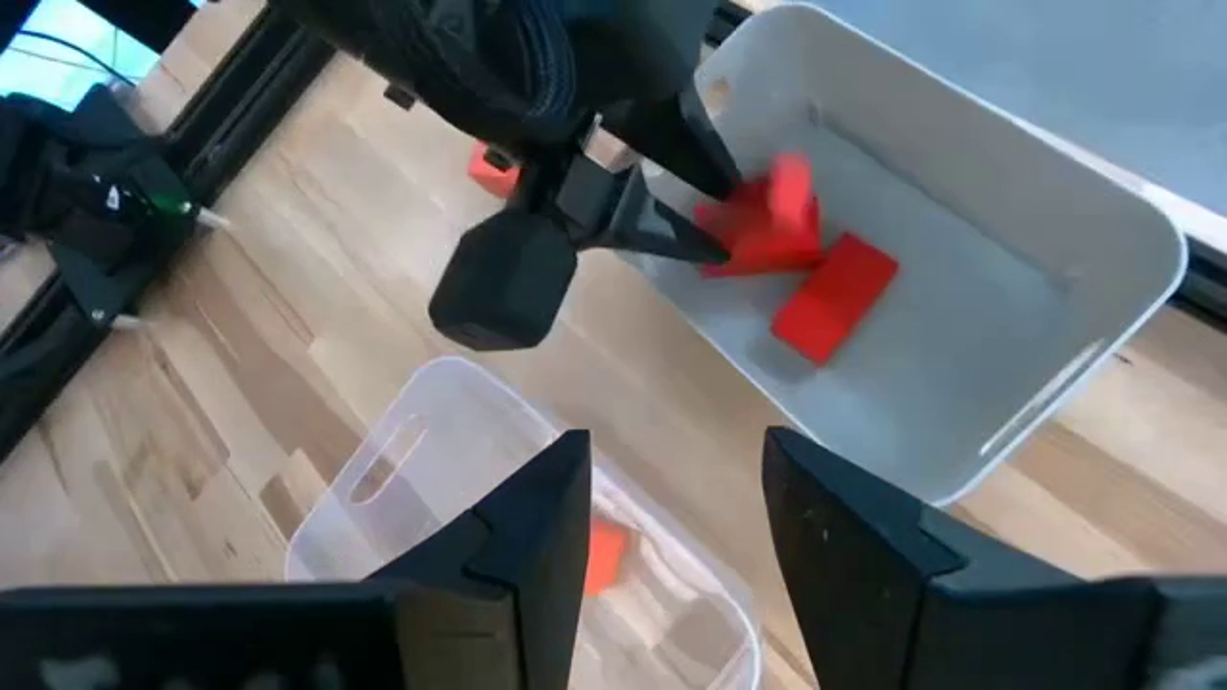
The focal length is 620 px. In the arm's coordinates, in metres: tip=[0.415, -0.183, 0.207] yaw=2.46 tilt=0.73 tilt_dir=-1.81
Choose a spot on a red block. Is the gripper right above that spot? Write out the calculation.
Red block: at (819, 317)
Where the gripper would land: (805, 505)
Offset right in the picture: about 0.015 m
Offset up in the picture: about 0.089 m
Picture right, in the arm's axes = (cos(yaw), sin(yaw)) = (cos(2.46), sin(2.46)) = (-0.777, 0.630)
Picture up, in the arm's axes = (-sin(yaw), cos(yaw)) = (-0.630, -0.777)
Move = offset right * picture right + offset up * picture up = 0.015 * (-0.777, 0.630) + 0.089 * (-0.630, -0.777) = (-0.068, -0.060) m
New position = tip + move = (0.415, -0.183) + (-0.068, -0.060) = (0.347, -0.243) m
Length of the move = sqrt((-0.068)^2 + (-0.060)^2) = 0.091 m
Lined up (within 0.02 m)? 0.091 >= 0.02, so no
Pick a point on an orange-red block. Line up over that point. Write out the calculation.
Orange-red block: at (491, 173)
Where the gripper would land: (805, 505)
Offset right in the picture: about -0.162 m
Offset up in the picture: about 0.193 m
Picture right, in the arm's axes = (cos(yaw), sin(yaw)) = (cos(2.46), sin(2.46)) = (-0.777, 0.630)
Picture up, in the arm's axes = (-sin(yaw), cos(yaw)) = (-0.630, -0.777)
Move = offset right * picture right + offset up * picture up = -0.162 * (-0.777, 0.630) + 0.193 * (-0.630, -0.777) = (0.004, -0.252) m
New position = tip + move = (0.415, -0.183) + (0.004, -0.252) = (0.419, -0.435) m
Length of the move = sqrt(0.004^2 + (-0.252)^2) = 0.252 m
Lined up already (within 0.02 m)? 0.252 >= 0.02, so no
